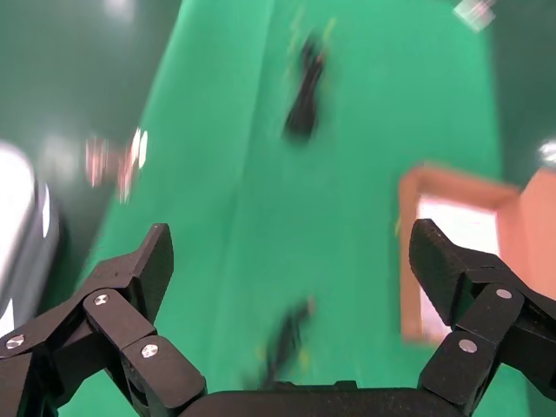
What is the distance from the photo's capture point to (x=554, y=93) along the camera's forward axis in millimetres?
836

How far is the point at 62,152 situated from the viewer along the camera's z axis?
47.0 centimetres

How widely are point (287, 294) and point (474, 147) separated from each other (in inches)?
17.98

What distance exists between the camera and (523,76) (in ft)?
2.704

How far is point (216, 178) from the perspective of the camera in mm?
520

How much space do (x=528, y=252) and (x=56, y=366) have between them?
2.044ft

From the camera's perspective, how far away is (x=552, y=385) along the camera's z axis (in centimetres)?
9.7

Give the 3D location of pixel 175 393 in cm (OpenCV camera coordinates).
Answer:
(-1.9, 3.5, 7.0)

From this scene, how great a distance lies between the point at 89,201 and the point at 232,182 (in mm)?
184

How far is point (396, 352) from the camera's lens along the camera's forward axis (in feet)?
1.631

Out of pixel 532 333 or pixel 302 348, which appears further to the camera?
pixel 302 348

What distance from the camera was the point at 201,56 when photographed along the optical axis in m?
0.586

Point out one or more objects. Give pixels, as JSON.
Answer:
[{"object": "data cable", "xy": [304, 96]}]

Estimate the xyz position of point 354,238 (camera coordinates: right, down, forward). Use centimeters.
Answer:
(11.0, 4.3, 54.9)

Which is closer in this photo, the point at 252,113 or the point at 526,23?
the point at 252,113

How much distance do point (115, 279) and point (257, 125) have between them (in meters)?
0.487

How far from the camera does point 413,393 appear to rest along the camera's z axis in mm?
68

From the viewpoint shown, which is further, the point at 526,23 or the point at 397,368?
the point at 526,23
